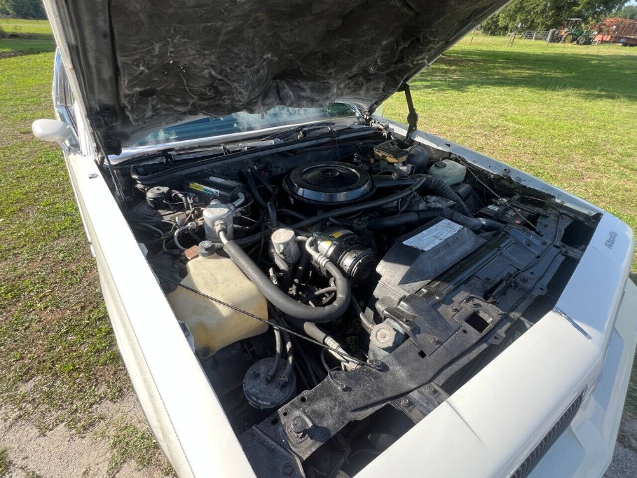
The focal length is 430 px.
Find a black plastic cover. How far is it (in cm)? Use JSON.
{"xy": [422, 258], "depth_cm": 129.2}
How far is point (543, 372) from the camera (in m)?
1.032
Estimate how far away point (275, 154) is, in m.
1.836
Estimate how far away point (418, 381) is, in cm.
103.7
